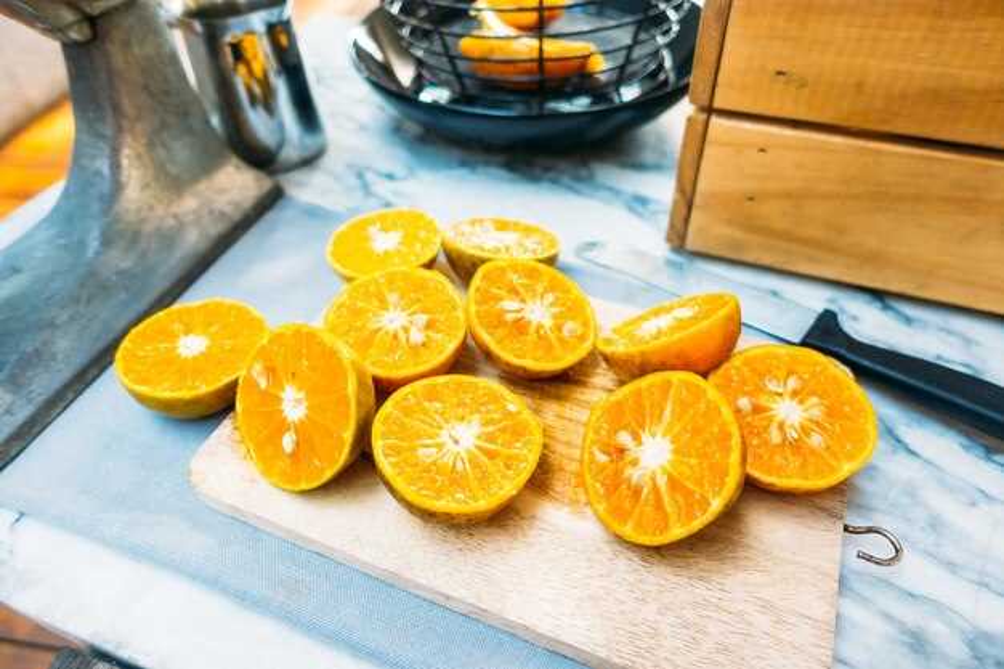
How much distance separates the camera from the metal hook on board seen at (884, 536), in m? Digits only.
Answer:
0.333
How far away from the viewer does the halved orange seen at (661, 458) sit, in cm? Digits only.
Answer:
31.8
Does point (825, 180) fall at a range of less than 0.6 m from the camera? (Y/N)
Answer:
Y
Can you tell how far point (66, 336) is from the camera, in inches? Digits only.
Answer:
16.0
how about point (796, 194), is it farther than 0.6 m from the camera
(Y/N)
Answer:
N
